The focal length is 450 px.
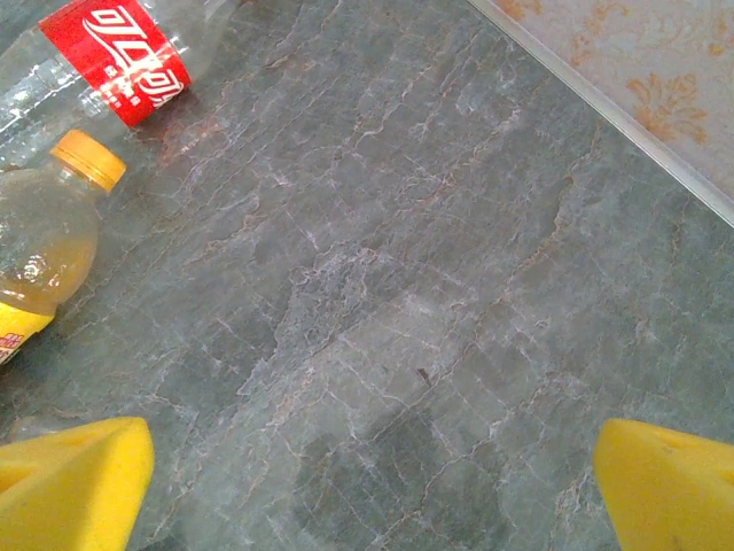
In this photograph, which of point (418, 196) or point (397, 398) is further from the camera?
point (418, 196)

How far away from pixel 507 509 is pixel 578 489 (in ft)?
0.10

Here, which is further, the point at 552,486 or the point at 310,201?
the point at 310,201

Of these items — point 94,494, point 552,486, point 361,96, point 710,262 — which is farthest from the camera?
point 361,96

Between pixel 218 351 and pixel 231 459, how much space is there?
0.05 metres

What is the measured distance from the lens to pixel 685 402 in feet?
0.65

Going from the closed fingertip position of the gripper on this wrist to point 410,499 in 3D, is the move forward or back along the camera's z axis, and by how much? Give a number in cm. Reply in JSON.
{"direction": "forward", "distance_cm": 10.0}

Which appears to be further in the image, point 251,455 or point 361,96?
point 361,96

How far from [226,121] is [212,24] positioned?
0.06 m

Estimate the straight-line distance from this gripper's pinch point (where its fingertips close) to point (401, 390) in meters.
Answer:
0.12

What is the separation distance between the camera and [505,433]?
0.654 ft

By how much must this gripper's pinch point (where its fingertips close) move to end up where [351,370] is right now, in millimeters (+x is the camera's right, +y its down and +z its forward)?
(-10, 12, 120)

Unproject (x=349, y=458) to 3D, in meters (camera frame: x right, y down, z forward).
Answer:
(-0.010, 0.084, 0.200)

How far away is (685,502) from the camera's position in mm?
69

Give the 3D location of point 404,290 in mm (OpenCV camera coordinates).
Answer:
(16, 10, 225)

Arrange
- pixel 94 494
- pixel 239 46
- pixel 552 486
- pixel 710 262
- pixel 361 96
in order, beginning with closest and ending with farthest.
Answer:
pixel 94 494 → pixel 552 486 → pixel 710 262 → pixel 361 96 → pixel 239 46

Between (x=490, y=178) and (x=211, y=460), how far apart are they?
0.20m

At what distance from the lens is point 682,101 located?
26.9 cm

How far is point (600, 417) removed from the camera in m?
0.20

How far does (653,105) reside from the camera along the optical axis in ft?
0.94

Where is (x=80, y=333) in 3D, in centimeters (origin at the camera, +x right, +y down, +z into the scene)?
(-15.0, 3.2, 22.9)

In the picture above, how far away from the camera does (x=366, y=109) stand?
266mm

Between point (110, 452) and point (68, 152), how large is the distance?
0.19 meters

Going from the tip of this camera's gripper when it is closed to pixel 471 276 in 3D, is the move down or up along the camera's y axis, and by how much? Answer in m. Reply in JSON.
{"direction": "up", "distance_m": 0.033}

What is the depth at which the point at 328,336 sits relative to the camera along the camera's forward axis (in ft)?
0.72

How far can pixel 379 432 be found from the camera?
20.3 cm

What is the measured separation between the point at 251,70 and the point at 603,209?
225mm
